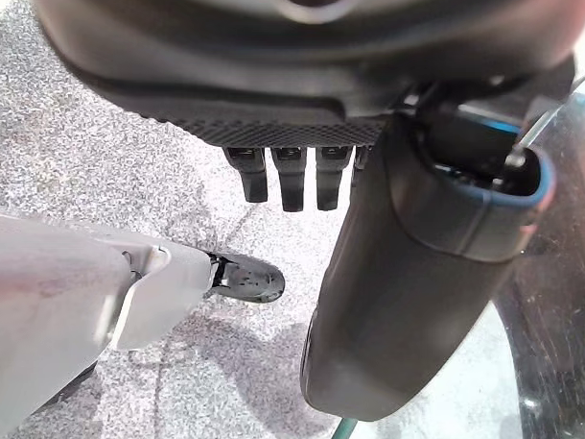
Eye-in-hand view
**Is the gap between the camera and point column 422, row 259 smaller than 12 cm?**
Yes

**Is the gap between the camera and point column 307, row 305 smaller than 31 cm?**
No

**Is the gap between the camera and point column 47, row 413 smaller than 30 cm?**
No

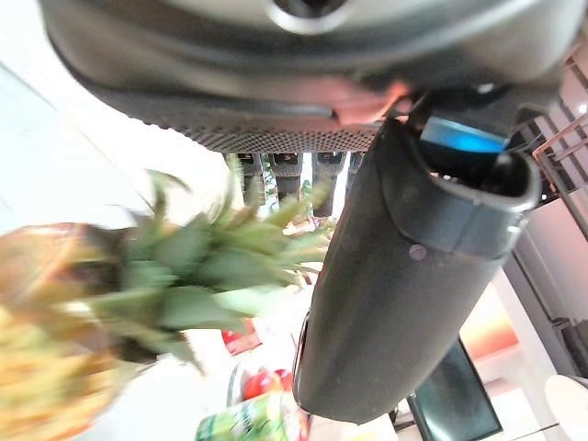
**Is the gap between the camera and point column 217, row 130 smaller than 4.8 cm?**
No

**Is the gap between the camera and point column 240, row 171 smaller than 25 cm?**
Yes

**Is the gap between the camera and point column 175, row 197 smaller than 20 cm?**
Yes

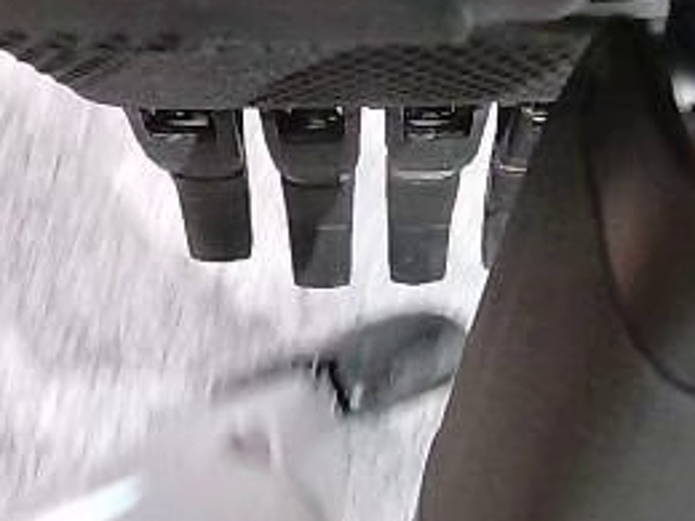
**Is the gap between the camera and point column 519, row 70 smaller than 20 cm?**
Yes

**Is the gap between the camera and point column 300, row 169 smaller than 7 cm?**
No

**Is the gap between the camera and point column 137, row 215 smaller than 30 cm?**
No

